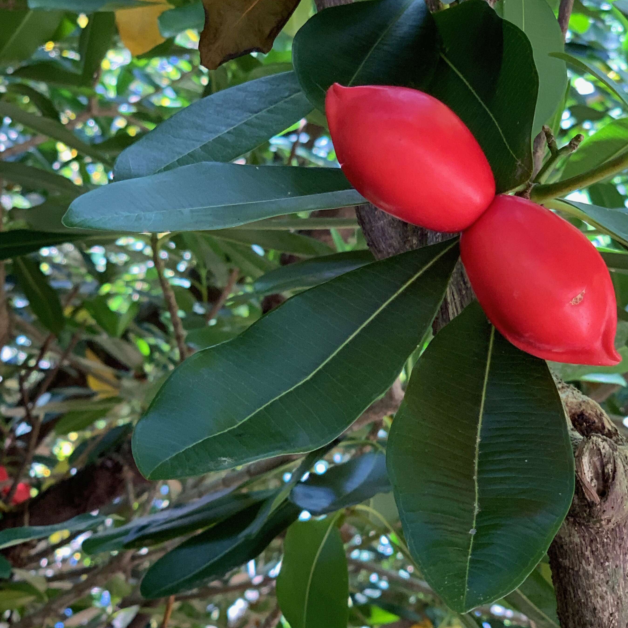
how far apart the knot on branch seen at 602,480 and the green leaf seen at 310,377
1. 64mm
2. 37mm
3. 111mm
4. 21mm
3. 111mm
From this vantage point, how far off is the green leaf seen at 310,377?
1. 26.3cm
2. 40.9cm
2. 40.9cm
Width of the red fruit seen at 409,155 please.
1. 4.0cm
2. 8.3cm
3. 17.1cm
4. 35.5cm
1. 4.0cm
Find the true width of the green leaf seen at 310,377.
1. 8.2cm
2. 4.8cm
2. 4.8cm
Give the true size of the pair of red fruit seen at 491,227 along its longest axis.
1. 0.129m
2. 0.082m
1. 0.129m
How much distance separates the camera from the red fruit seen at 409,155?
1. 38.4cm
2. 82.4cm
1. 38.4cm
